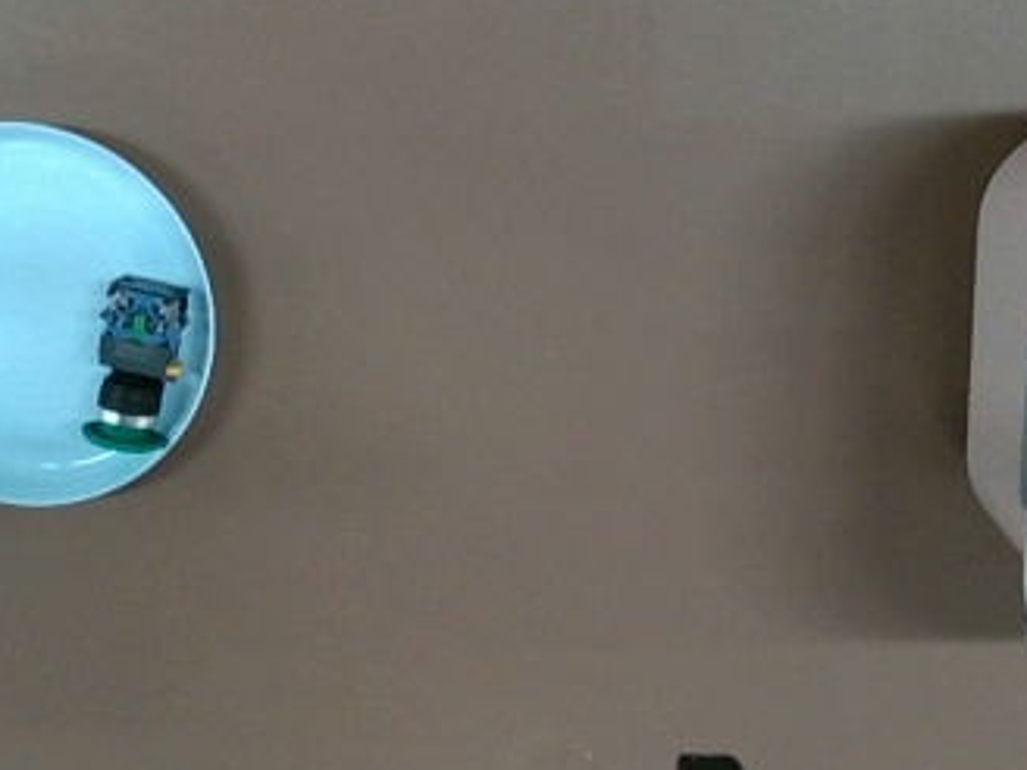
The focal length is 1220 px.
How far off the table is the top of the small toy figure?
3.3 centimeters.

